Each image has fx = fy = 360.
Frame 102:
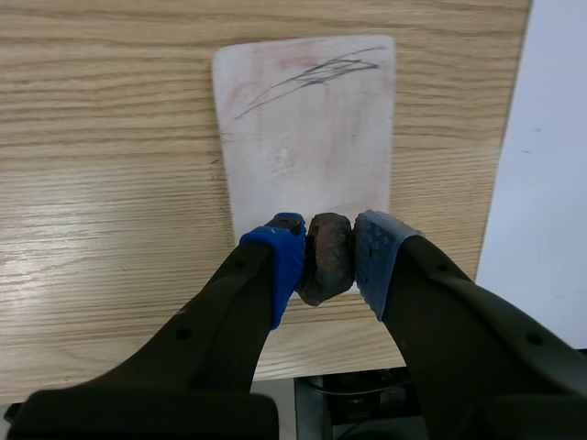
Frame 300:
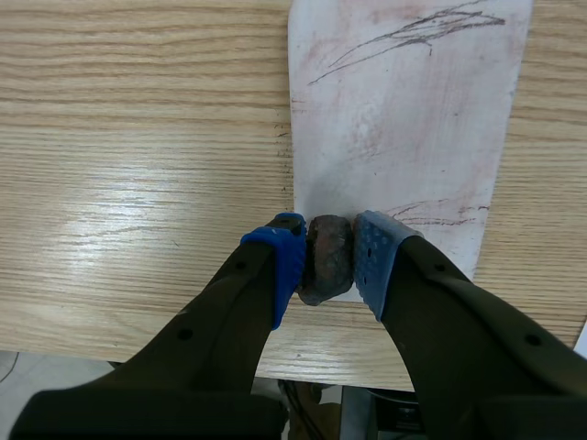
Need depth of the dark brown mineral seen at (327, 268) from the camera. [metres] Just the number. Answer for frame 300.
0.128
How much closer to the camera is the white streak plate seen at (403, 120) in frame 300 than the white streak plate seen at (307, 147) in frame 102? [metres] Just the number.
0.024
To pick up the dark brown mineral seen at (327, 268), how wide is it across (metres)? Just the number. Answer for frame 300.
0.017
